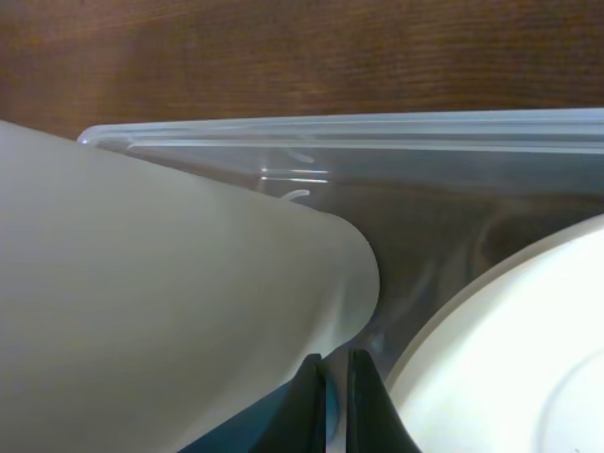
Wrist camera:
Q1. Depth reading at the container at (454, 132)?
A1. 90 mm

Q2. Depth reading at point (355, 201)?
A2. 205 mm

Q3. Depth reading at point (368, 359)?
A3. 87 mm

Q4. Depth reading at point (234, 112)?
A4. 250 mm

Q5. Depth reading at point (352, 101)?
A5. 204 mm

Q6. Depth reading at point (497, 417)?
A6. 126 mm

